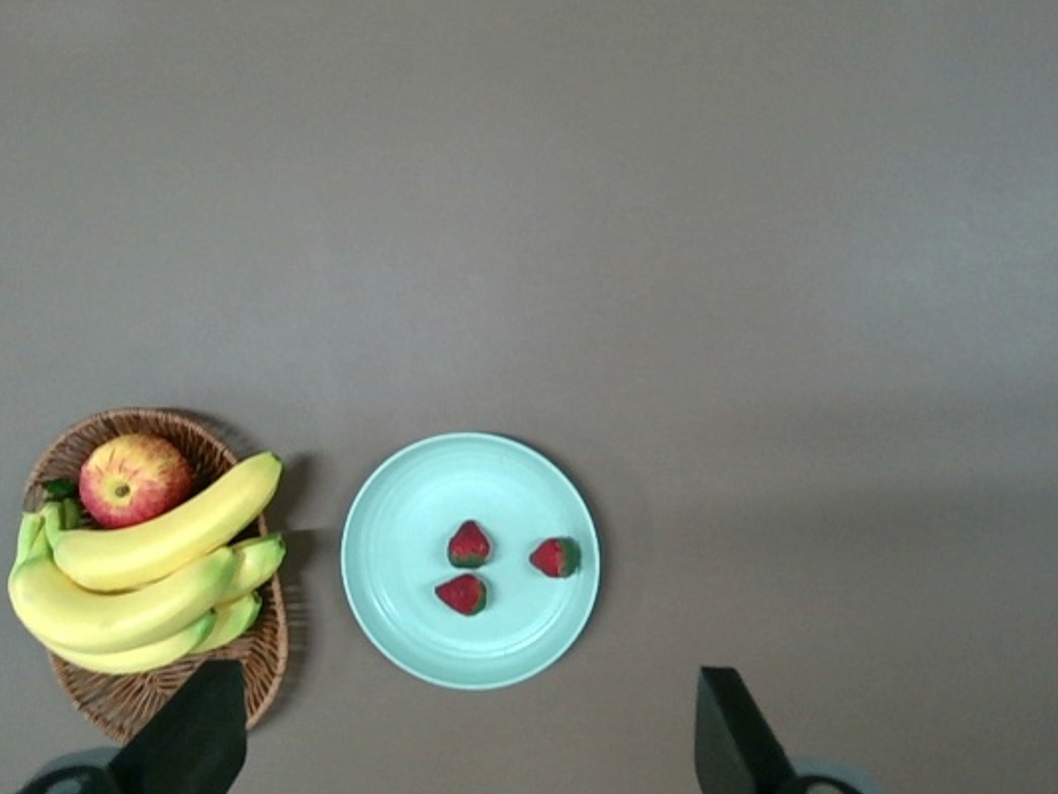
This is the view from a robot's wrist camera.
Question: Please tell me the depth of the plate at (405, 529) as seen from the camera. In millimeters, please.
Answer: 607 mm

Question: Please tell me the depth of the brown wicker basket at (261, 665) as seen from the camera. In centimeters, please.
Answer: 61.2 cm

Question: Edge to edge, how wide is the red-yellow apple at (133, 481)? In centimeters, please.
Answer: 7.8 cm

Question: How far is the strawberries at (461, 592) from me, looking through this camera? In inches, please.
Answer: 22.8 in

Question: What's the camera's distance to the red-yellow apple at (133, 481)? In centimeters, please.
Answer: 55.4 cm

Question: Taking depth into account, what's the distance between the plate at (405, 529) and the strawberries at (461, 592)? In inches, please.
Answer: 2.7 in

